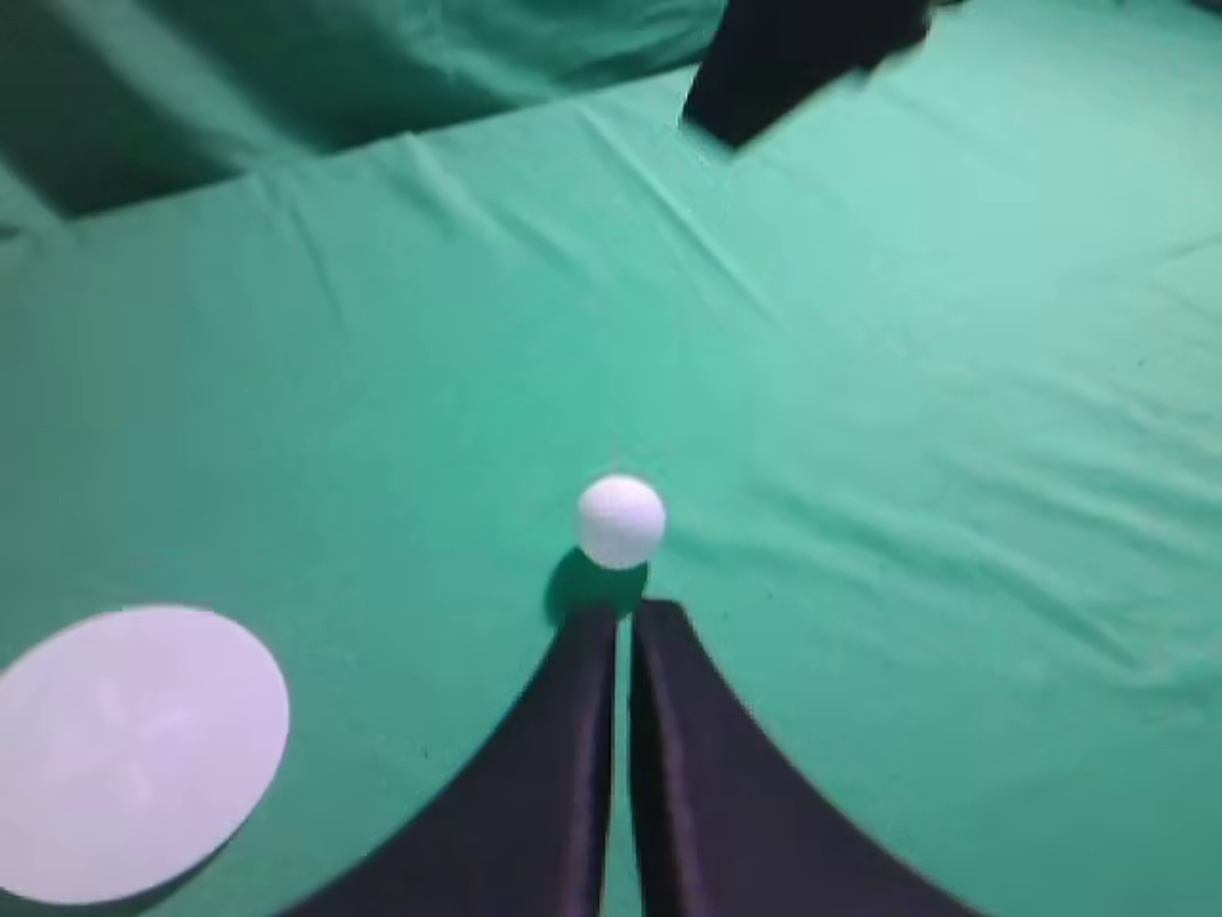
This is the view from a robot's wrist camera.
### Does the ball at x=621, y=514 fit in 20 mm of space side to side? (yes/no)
no

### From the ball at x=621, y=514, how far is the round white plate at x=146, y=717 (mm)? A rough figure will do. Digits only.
203

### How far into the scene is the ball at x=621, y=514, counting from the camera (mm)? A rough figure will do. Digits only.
394

